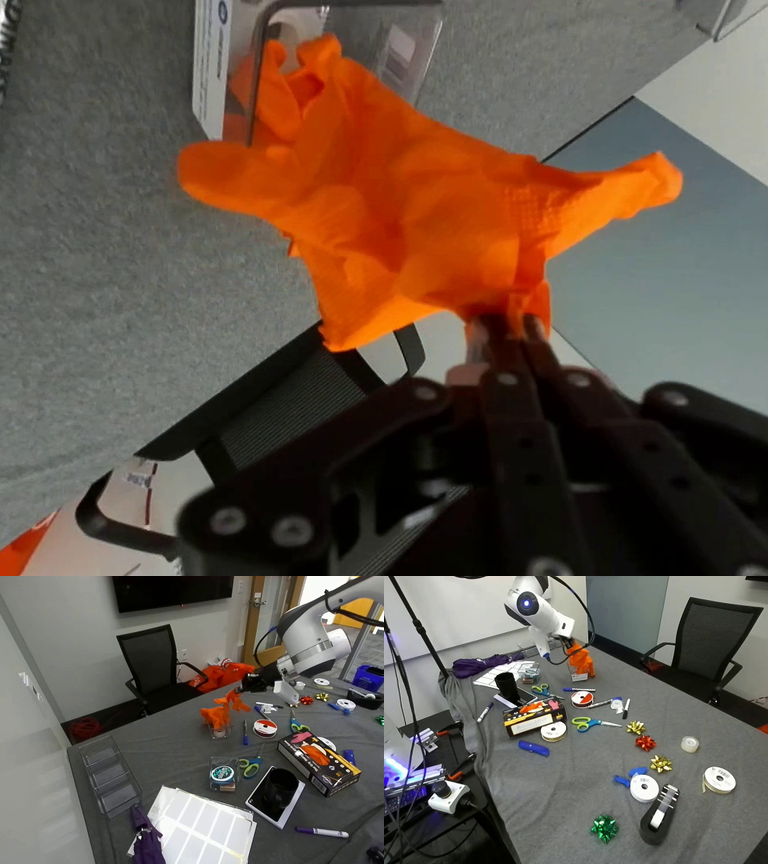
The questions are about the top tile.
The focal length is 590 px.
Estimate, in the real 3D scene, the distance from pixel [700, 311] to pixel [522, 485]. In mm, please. around 2020 mm
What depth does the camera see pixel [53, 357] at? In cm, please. around 39.9 cm
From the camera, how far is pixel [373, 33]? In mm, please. around 359 mm
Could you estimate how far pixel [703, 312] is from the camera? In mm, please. around 1841 mm
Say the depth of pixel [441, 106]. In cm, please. around 46.2 cm
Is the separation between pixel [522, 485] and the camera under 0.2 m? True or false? true
